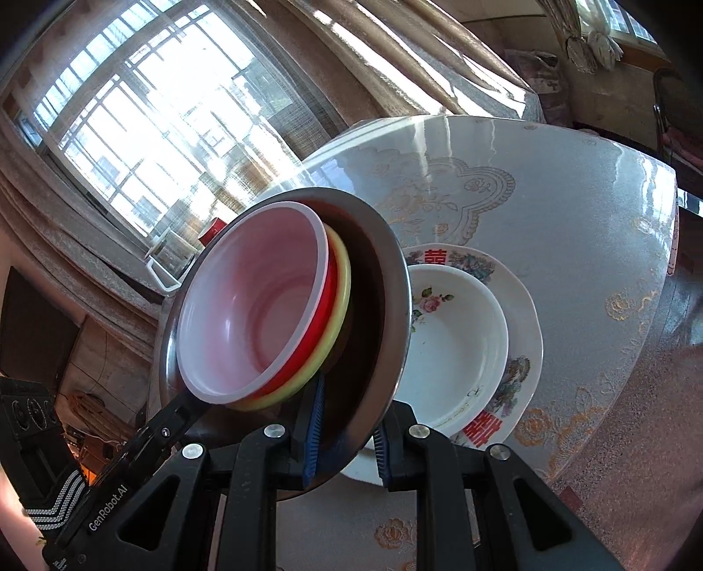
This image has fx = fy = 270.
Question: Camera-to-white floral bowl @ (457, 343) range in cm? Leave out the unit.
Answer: 19.0

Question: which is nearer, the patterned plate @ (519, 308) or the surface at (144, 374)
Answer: patterned plate @ (519, 308)

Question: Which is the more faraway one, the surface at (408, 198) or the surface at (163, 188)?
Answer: surface at (163, 188)

